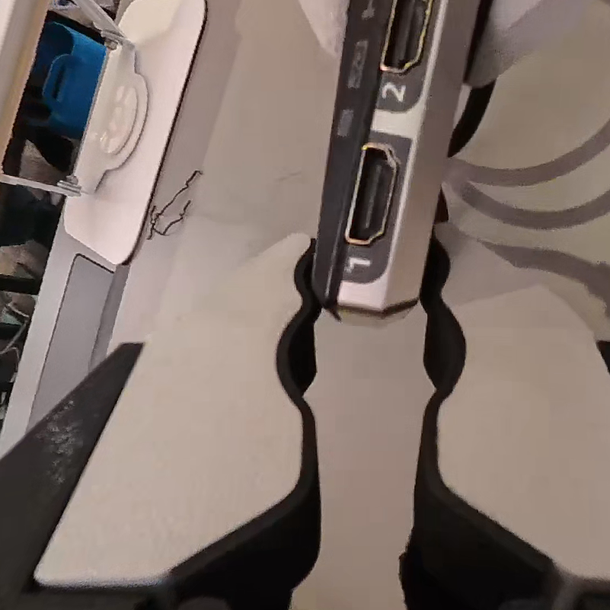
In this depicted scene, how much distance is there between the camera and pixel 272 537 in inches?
2.76

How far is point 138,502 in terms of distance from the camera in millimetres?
73

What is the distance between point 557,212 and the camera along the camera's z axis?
22.8cm

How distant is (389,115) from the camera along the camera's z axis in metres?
0.091

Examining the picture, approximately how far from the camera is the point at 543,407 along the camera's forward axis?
0.080 meters

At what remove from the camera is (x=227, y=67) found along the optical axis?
43.9cm

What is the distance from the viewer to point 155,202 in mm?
488

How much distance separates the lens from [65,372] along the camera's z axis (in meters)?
0.564

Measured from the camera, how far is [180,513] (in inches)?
2.82
